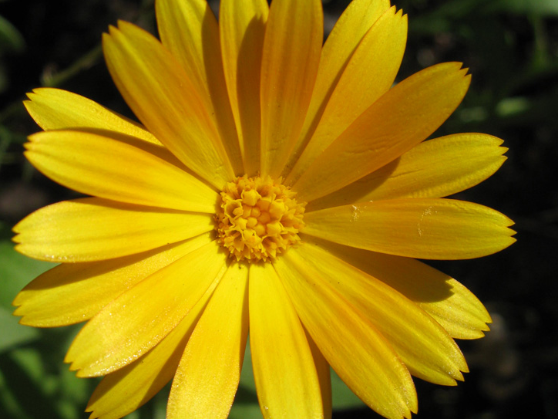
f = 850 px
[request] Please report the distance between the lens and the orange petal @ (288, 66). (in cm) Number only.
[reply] 10.2
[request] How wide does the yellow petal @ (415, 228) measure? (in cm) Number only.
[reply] 0.7
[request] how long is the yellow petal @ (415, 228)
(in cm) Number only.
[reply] 2.6
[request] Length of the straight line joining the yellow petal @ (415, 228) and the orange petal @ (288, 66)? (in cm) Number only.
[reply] 2.5
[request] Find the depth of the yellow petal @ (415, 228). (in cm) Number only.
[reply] 10.6
